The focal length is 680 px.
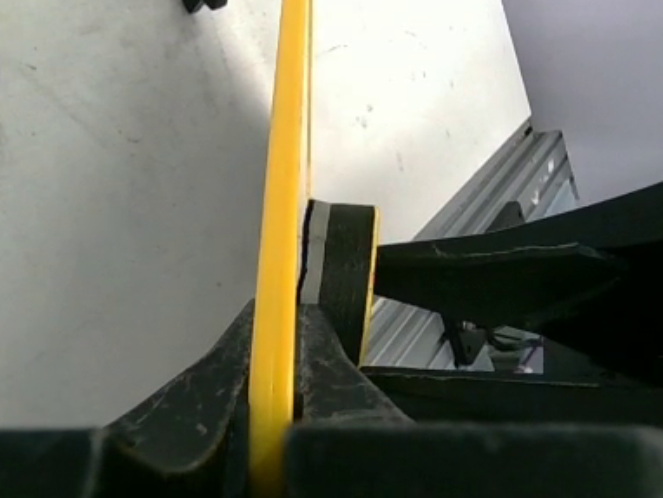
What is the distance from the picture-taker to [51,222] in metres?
0.285

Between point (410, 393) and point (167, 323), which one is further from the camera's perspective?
point (167, 323)

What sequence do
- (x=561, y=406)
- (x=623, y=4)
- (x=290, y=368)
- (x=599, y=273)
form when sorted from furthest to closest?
(x=623, y=4) > (x=599, y=273) > (x=561, y=406) > (x=290, y=368)

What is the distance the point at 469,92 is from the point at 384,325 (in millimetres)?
275

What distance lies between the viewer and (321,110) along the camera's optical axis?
45.3 centimetres

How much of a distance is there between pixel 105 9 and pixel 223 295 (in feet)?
0.505

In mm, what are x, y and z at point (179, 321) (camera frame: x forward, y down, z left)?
(336, 36, 75)

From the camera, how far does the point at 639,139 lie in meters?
0.795

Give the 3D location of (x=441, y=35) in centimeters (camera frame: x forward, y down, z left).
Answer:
(61.2, -19.2, -9.9)

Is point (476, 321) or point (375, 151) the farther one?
point (375, 151)

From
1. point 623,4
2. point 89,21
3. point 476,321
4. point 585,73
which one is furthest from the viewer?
point 585,73

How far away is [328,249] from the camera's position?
15.8cm

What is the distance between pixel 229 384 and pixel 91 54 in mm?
257

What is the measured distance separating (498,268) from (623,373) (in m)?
0.047

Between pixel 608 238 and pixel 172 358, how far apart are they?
225 mm

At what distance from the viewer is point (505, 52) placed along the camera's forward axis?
29.15 inches

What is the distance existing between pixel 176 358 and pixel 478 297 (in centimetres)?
18.4

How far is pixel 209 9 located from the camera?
1.229 feet

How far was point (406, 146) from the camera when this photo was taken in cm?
54.1

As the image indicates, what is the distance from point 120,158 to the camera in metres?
0.317

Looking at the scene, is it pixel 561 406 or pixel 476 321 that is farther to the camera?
pixel 476 321

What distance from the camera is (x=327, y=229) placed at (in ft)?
0.527

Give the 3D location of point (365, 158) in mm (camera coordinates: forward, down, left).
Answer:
(490, -65, -24)
